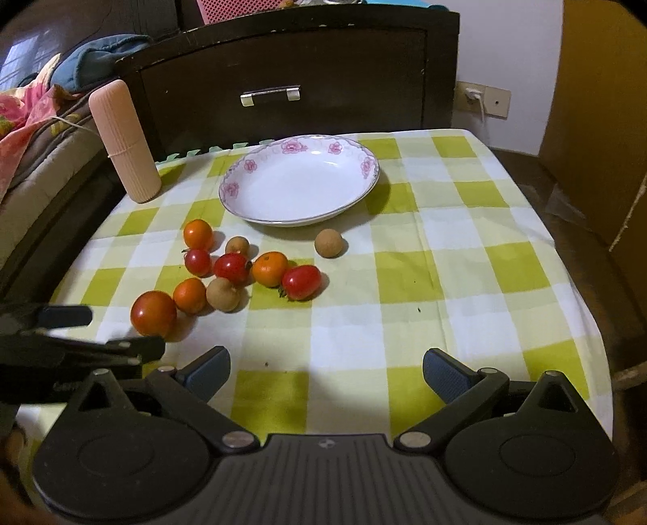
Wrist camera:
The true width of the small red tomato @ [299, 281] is 0.032 metres.
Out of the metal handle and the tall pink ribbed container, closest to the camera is the tall pink ribbed container.
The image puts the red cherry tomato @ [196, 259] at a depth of 0.266 metres.
